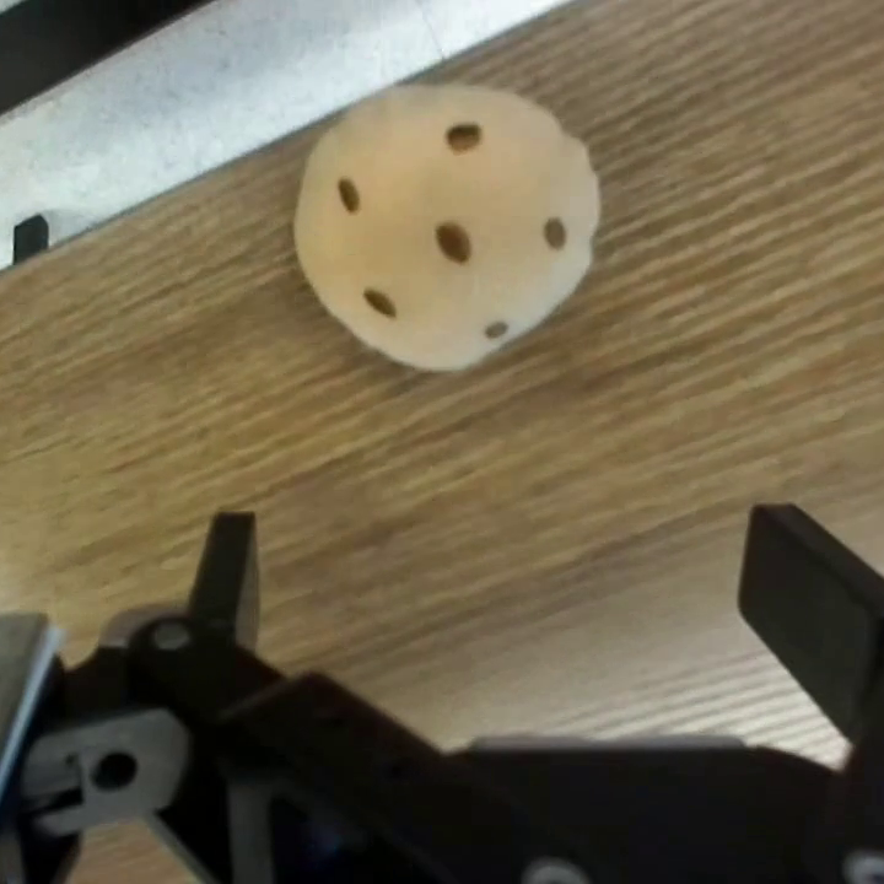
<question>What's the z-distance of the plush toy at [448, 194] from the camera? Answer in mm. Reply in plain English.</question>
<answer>The plush toy at [448, 194] lies at roughly 163 millimeters from the camera.</answer>
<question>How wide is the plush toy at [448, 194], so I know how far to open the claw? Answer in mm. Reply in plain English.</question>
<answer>From the image, the width of the plush toy at [448, 194] is estimated at 55 millimeters.</answer>
